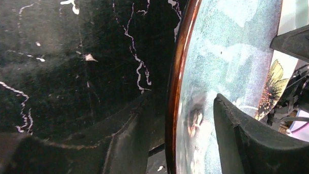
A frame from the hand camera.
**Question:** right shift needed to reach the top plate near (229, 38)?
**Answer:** Yes.

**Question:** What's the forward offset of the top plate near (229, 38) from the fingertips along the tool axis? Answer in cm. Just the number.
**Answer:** 4.9

